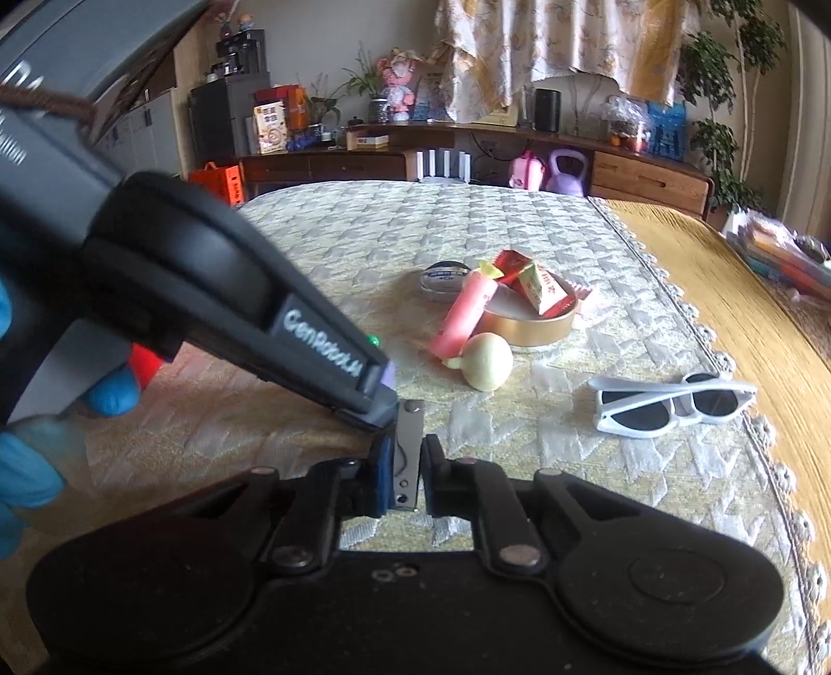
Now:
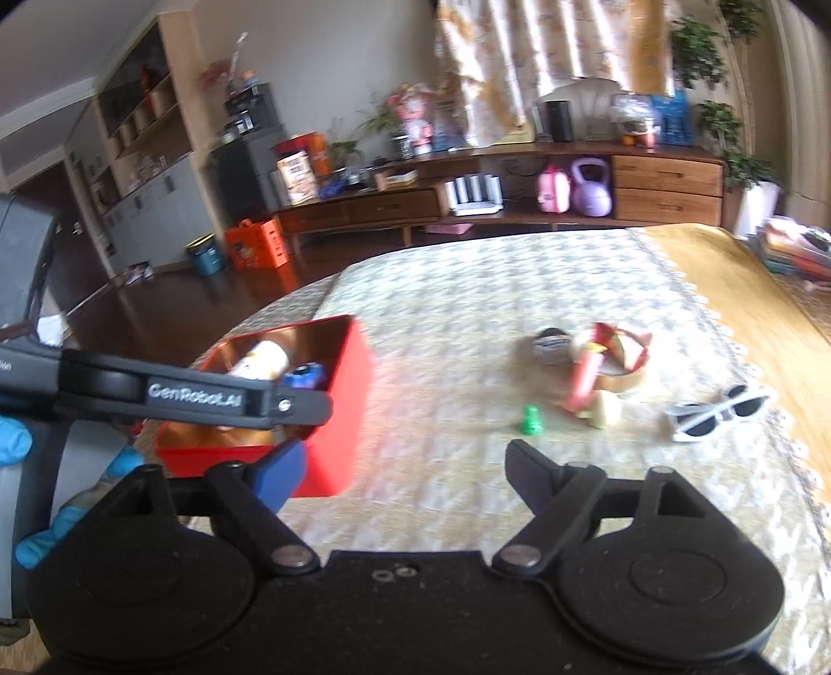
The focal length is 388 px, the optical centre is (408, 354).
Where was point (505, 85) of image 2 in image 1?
[498, 65]
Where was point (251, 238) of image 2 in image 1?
[213, 181]
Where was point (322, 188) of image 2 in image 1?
[292, 141]
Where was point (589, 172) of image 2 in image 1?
[568, 166]
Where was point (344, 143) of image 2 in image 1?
[323, 99]
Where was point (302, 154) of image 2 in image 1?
[279, 104]
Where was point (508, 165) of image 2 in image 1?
[485, 146]
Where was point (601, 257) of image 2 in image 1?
[548, 213]
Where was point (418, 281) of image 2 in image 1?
[324, 209]
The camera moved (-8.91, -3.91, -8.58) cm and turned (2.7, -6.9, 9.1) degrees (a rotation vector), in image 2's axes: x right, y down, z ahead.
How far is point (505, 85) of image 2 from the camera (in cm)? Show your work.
Same point in image 1: (498, 65)
Lens distortion: too large to triangulate
Depth ≈ 142.1 cm
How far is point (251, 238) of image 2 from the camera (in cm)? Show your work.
Same point in image 1: (213, 181)
Lens distortion: too large to triangulate
Depth ≈ 227.2 cm
